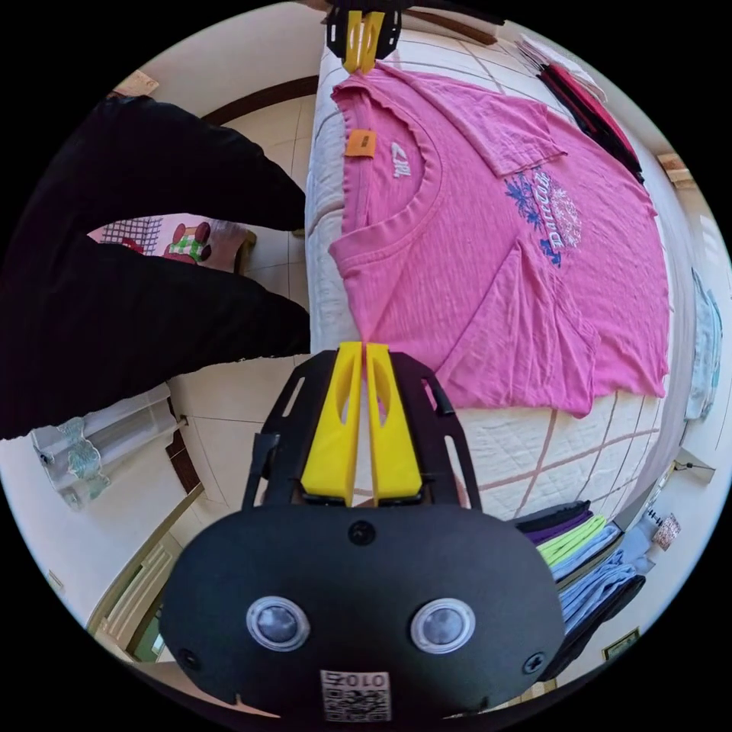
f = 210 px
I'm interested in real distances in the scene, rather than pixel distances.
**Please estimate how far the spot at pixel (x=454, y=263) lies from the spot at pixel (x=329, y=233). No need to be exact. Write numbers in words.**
fourteen centimetres

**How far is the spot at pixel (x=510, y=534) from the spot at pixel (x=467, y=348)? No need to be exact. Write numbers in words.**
twenty centimetres

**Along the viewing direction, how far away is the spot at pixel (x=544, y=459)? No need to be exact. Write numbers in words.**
twenty-five centimetres

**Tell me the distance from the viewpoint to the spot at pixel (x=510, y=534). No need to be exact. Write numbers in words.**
four centimetres

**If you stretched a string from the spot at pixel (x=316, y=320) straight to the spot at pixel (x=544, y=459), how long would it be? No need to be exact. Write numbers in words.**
forty centimetres

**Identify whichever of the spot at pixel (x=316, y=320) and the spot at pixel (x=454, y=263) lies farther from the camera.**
the spot at pixel (x=316, y=320)

